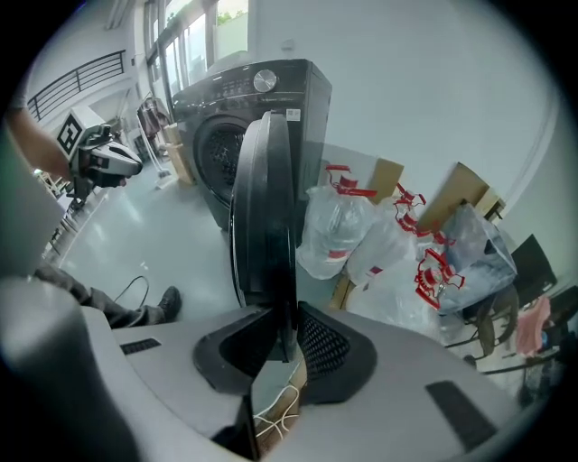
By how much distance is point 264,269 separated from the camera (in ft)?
0.305

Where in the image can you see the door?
(265, 208)

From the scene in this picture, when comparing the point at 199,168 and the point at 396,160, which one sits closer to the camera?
the point at 199,168

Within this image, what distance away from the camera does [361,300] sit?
0.542m

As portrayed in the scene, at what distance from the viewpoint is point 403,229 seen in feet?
1.570

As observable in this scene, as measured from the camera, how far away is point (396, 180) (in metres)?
0.814

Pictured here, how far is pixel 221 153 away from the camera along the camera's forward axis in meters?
0.512

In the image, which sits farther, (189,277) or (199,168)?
(189,277)

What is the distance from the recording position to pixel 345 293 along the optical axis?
0.747m

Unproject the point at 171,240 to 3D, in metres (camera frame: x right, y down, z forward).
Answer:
(-0.917, 0.058, 0.883)

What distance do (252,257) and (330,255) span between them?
523 mm

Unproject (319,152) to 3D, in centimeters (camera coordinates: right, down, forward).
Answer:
(16.6, -42.8, 64.9)

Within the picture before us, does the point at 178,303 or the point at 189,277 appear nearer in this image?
the point at 178,303

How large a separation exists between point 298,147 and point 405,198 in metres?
0.657

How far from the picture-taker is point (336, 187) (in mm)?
462

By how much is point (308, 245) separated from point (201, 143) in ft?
2.216

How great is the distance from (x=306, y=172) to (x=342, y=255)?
1.270 feet

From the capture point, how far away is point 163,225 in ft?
3.244
